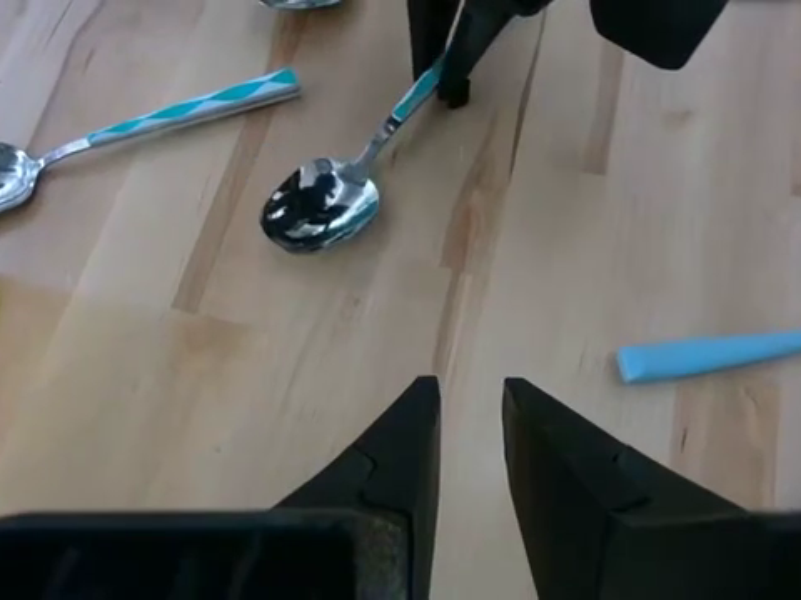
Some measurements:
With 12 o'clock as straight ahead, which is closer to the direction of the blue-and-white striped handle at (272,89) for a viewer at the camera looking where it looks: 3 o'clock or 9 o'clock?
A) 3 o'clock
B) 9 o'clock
B)
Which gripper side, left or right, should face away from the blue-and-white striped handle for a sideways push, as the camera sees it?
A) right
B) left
A)
